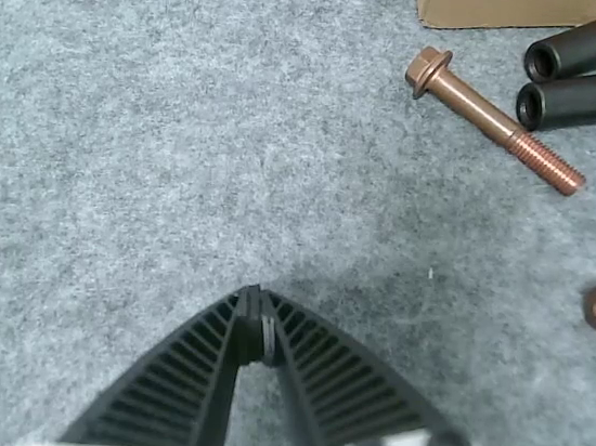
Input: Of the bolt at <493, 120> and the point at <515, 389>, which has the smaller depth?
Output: point at <515, 389>
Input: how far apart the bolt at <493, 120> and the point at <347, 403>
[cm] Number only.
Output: 13.1
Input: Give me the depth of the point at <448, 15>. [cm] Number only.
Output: 20.0
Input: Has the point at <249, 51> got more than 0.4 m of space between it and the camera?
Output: No.
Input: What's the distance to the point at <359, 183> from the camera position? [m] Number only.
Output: 0.179
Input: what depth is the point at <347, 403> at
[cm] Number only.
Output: 8.9
